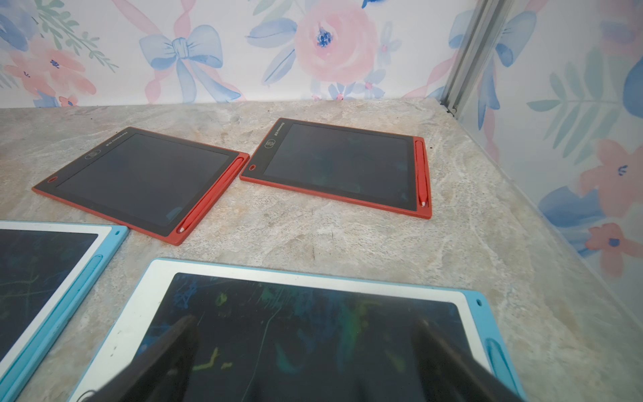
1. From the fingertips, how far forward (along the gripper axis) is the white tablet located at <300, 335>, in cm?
4.8
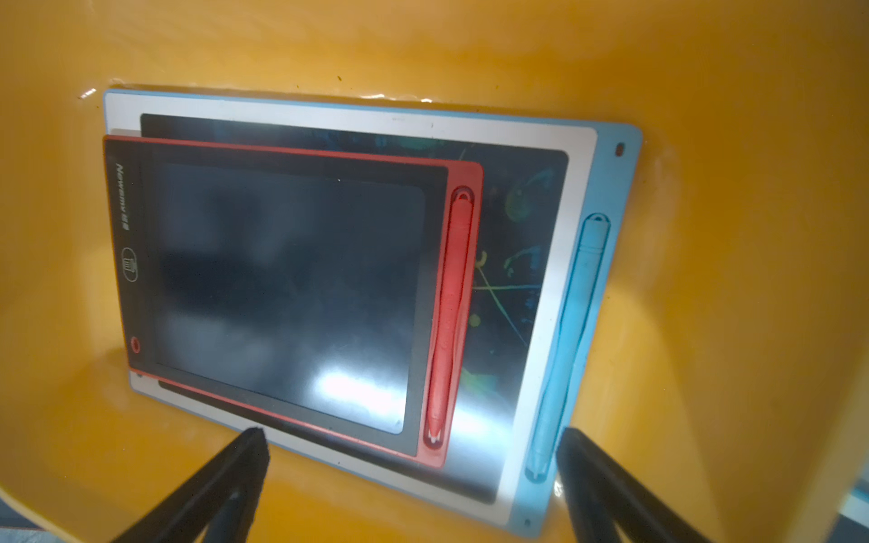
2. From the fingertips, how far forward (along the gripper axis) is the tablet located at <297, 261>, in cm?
6.8
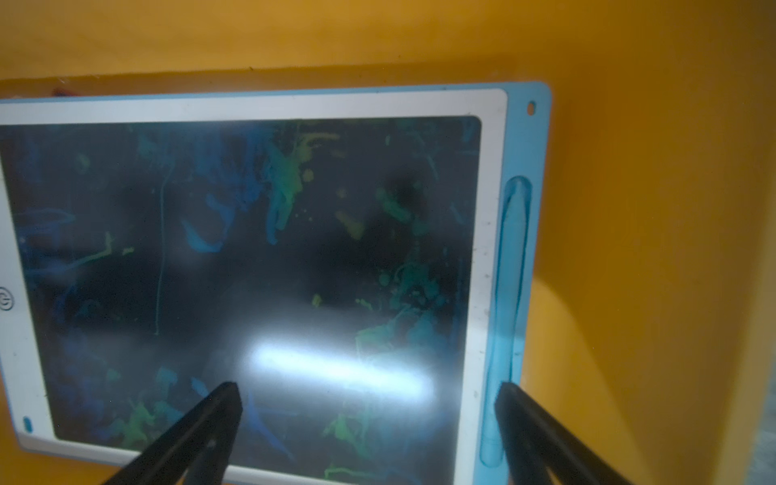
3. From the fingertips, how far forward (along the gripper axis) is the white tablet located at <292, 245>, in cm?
4.8
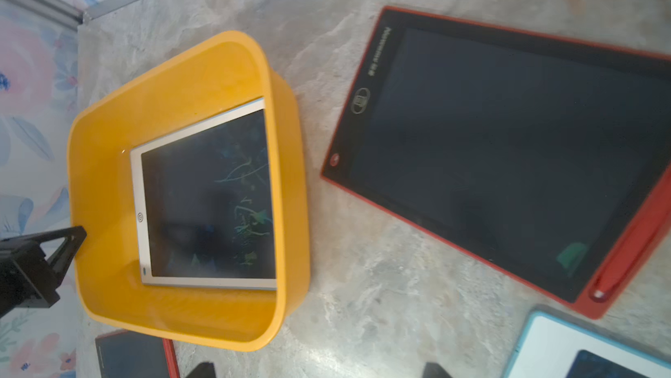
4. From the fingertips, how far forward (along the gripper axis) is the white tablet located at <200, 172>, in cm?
25.4
